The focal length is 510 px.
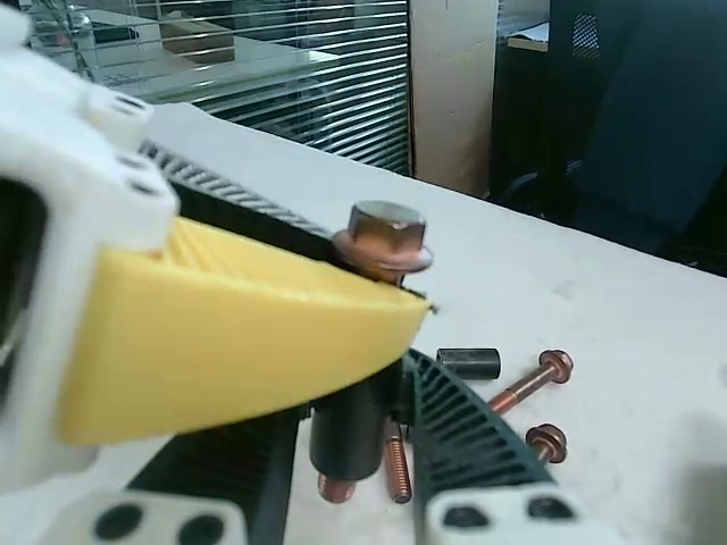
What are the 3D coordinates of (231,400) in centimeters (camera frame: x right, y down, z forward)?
(-1.8, 1.6, 6.6)

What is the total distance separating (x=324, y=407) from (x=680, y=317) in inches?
12.90

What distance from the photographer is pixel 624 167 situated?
0.45m

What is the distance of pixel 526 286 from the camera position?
385mm

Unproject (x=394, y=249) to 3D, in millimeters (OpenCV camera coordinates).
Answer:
(4, -5, 98)

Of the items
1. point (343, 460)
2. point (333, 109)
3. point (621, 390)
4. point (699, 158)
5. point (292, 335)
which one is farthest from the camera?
point (333, 109)

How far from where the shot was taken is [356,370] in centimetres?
8.4

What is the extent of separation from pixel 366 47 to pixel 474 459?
41.84 inches

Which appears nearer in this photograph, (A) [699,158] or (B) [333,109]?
(A) [699,158]

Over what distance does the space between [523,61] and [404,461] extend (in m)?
1.44

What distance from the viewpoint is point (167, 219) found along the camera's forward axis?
0.06 meters

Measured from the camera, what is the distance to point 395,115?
1.14m

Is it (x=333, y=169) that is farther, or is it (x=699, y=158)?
(x=333, y=169)

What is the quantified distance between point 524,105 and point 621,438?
1.39 meters

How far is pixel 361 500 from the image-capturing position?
9.16 inches

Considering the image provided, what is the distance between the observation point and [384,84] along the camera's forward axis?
3.590ft

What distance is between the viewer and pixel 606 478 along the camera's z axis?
248 mm

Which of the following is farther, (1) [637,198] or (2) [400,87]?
(2) [400,87]

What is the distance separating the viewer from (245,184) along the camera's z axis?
528 mm

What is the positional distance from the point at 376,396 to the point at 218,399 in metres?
0.06

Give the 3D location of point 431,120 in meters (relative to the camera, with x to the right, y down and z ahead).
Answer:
(0.134, -0.357, 1.206)

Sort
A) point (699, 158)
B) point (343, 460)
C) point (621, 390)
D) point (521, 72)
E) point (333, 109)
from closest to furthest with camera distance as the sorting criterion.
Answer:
point (343, 460) → point (621, 390) → point (699, 158) → point (333, 109) → point (521, 72)

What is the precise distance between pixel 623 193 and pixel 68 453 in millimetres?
485
